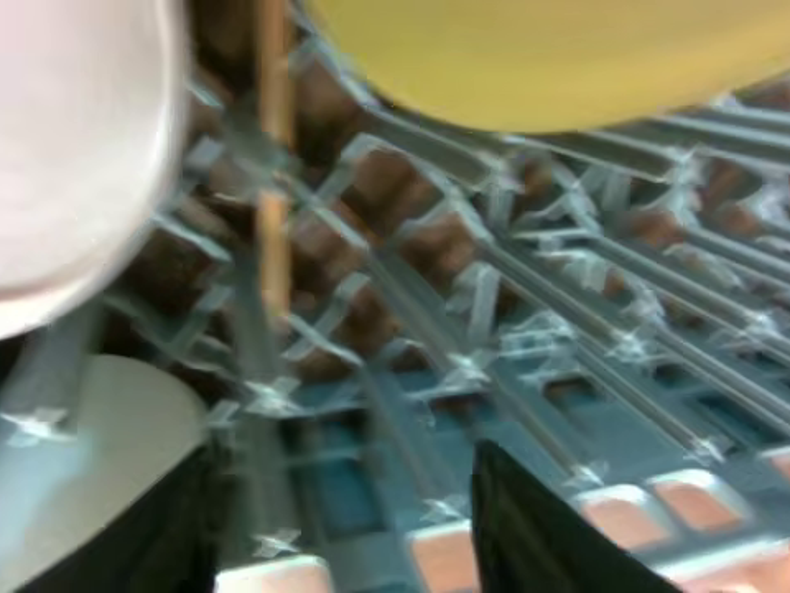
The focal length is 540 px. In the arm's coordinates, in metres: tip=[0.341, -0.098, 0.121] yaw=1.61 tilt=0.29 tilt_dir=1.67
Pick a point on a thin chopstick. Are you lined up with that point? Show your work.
Thin chopstick: at (275, 247)
Going straight down, the gripper lands at: (280, 352)
Error right in the picture ≈ 0.008 m
Error up in the picture ≈ 0.013 m
Picture right, in the arm's axes = (cos(yaw), sin(yaw)) = (cos(1.61), sin(1.61)) = (-0.039, 0.999)
Picture up, in the arm's axes = (-sin(yaw), cos(yaw)) = (-0.999, -0.039)
Move = error right · picture right + error up · picture up = 0.008 · (-0.039, 0.999) + 0.013 · (-0.999, -0.039) = (-0.013, 0.007) m
Target = tip + move = (0.341, -0.098) + (-0.013, 0.007) = (0.328, -0.091) m
Length of the move = √((-0.013)² + 0.007²) = 0.015 m
Lined up (within 0.02 m)? 0.015 < 0.02, so yes
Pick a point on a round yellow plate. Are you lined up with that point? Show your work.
Round yellow plate: at (588, 60)
Going straight down, the gripper lands at: (280, 352)
Error right in the picture ≈ 0.039 m
Error up in the picture ≈ 0.071 m
Picture right, in the arm's axes = (cos(yaw), sin(yaw)) = (cos(1.61), sin(1.61)) = (-0.039, 0.999)
Picture up, in the arm's axes = (-sin(yaw), cos(yaw)) = (-0.999, -0.039)
Move = error right · picture right + error up · picture up = 0.039 · (-0.039, 0.999) + 0.071 · (-0.999, -0.039) = (-0.072, 0.036) m
Target = tip + move = (0.341, -0.098) + (-0.072, 0.036) = (0.269, -0.062) m
Length of the move = √((-0.072)² + 0.036²) = 0.080 m
Lined up (within 0.02 m)? 0.080 ≥ 0.02, so no
